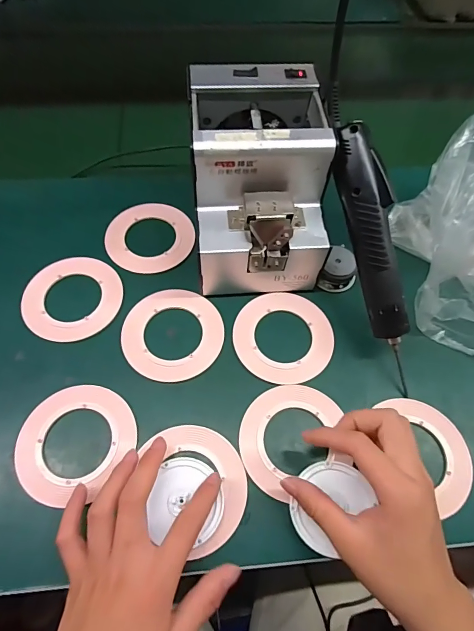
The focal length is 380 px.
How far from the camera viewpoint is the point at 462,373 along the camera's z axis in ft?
1.258

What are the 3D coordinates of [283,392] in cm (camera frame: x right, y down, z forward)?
(4.4, 7.4, 36.4)

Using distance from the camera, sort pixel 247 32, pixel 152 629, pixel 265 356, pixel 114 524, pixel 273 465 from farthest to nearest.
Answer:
pixel 247 32
pixel 265 356
pixel 273 465
pixel 114 524
pixel 152 629

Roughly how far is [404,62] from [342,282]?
73.0 cm

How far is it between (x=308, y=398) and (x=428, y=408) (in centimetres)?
11.2

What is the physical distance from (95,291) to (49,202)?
0.181 m

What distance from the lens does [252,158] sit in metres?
0.325

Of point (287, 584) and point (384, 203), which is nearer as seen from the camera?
point (384, 203)

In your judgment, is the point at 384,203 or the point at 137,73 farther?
the point at 137,73

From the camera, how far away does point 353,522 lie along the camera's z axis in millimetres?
268

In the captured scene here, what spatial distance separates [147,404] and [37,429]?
0.321ft

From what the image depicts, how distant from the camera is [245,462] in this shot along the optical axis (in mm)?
337

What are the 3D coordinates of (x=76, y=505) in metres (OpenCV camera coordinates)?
(-0.124, 0.146, 0.293)

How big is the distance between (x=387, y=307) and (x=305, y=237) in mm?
100

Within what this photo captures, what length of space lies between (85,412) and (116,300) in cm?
11.9

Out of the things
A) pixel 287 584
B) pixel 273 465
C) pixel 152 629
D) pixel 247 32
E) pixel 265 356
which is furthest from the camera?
pixel 247 32

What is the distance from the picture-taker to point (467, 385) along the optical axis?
0.378 metres

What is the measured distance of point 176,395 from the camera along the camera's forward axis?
363mm

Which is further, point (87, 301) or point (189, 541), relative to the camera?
point (87, 301)

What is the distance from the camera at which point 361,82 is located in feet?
2.956

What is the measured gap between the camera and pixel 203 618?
26.1 cm

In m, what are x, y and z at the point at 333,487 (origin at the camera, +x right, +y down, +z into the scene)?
(0.079, 0.142, 0.314)

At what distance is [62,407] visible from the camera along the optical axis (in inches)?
13.91
